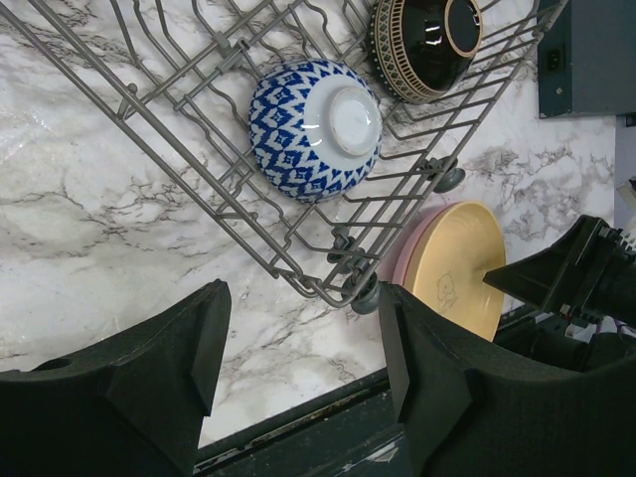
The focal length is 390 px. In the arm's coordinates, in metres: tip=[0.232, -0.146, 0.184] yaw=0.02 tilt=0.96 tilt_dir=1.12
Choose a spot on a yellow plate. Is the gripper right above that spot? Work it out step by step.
Yellow plate: at (460, 247)
Spot straight below the gripper: (188, 259)
Error right in the picture ≈ 0.293 m
Error up in the picture ≈ -0.001 m
Picture right, in the arm's axes = (cos(yaw), sin(yaw)) = (cos(0.02), sin(0.02)) = (1.000, 0.020)
Picture up, in the arm's axes = (-sin(yaw), cos(yaw)) = (-0.020, 1.000)
Move = error right × picture right + error up × picture up = 0.293 × (1.000, 0.020) + (-0.001) × (-0.020, 1.000) = (0.293, 0.005) m
Target = tip + move = (0.232, -0.146) + (0.293, 0.005) = (0.525, -0.141) m
Distance to move = √(0.293² + 0.005²) = 0.293 m
Lined up (within 0.02 m)? 0.293 ≥ 0.02, so no
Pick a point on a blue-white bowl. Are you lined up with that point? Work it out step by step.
Blue-white bowl: at (314, 113)
Spot straight below the gripper: (188, 259)
Error right in the picture ≈ 0.069 m
Error up in the picture ≈ 0.102 m
Picture right, in the arm's axes = (cos(yaw), sin(yaw)) = (cos(0.02), sin(0.02)) = (1.000, 0.020)
Picture up, in the arm's axes = (-sin(yaw), cos(yaw)) = (-0.020, 1.000)
Move = error right × picture right + error up × picture up = 0.069 × (1.000, 0.020) + 0.102 × (-0.020, 1.000) = (0.067, 0.103) m
Target = tip + move = (0.232, -0.146) + (0.067, 0.103) = (0.299, -0.043) m
Distance to move = √(0.067² + 0.103²) = 0.123 m
Lined up (within 0.02 m)? 0.123 ≥ 0.02, so no
